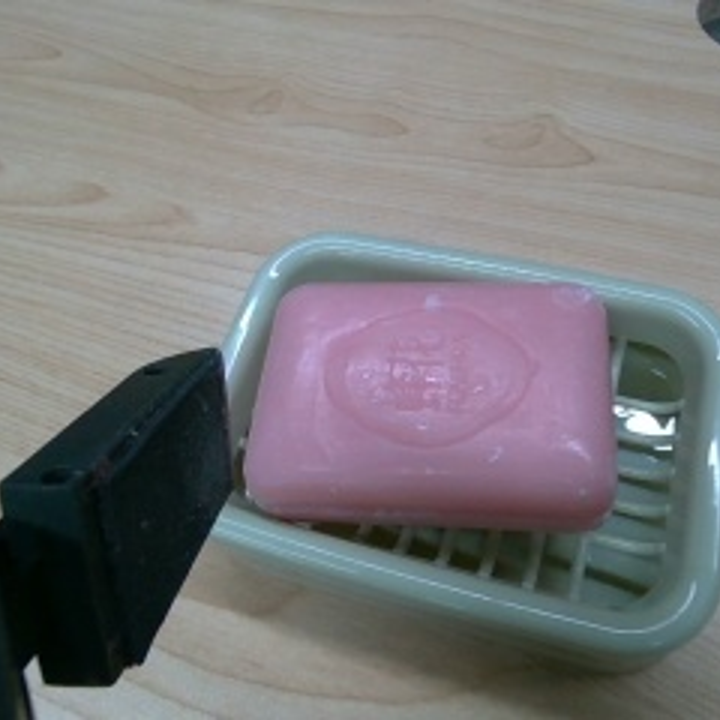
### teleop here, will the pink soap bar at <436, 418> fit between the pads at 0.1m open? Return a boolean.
True

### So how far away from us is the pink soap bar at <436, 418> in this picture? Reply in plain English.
Along the camera's viewing axis, the pink soap bar at <436, 418> is 0.134m out.

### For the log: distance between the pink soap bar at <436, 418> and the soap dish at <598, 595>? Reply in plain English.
The distance of the pink soap bar at <436, 418> from the soap dish at <598, 595> is about 0.050m.

